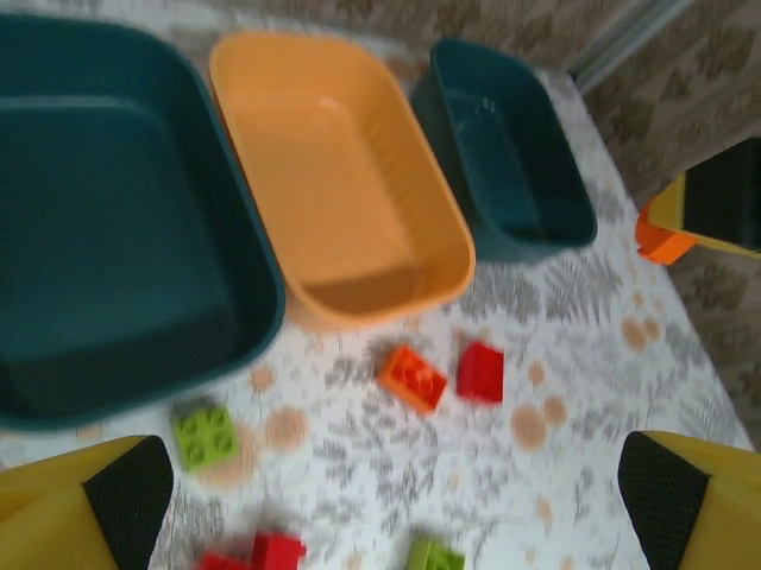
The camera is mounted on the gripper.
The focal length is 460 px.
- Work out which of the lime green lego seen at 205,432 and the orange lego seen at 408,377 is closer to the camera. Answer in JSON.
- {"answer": "lime green lego"}
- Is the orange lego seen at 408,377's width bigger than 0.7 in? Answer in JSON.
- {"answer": true}
